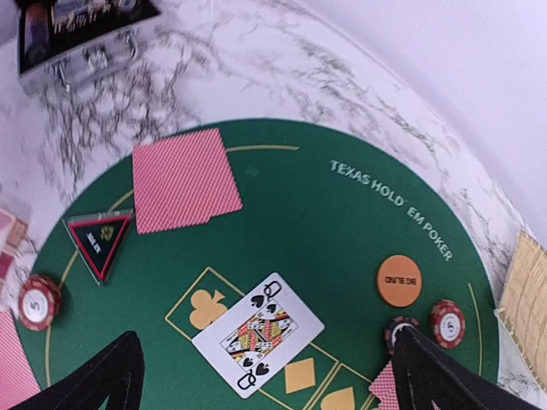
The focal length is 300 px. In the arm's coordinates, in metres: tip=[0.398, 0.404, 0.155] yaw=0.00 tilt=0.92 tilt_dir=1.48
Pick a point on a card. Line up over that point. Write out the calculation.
Card: at (249, 343)
Where the gripper would land: (247, 344)
Error right in the picture ≈ 0.002 m
Error up in the picture ≈ 0.001 m
Picture right, in the arm's axes = (cos(yaw), sin(yaw)) = (cos(0.00), sin(0.00)) = (1.000, 0.000)
Picture up, in the arm's axes = (-sin(yaw), cos(yaw)) = (0.000, 1.000)
Move = error right × picture right + error up × picture up = 0.002 × (1.000, 0.000) + 0.001 × (0.000, 1.000) = (0.002, 0.001) m
Target = tip + move = (0.398, 0.404) + (0.002, 0.001) = (0.400, 0.405) m
Distance to move = √(0.002² + 0.001²) = 0.002 m
Lined up before moving (within 0.02 m)? 0.002 < 0.02, so yes
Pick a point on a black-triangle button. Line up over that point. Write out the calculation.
Black-triangle button: at (97, 238)
Where the gripper would land: (247, 344)
Error right in the picture ≈ -0.128 m
Error up in the picture ≈ 0.076 m
Picture right, in the arm's axes = (cos(yaw), sin(yaw)) = (cos(0.00), sin(0.00)) = (1.000, 0.000)
Picture up, in the arm's axes = (-sin(yaw), cos(yaw)) = (0.000, 1.000)
Move = error right × picture right + error up × picture up = -0.128 × (1.000, 0.000) + 0.076 × (0.000, 1.000) = (-0.128, 0.076) m
Target = tip + move = (0.398, 0.404) + (-0.128, 0.076) = (0.270, 0.480) m
Distance to move = √((-0.128)² + 0.076²) = 0.149 m
Lined up before moving (within 0.02 m)? 0.149 ≥ 0.02, so no
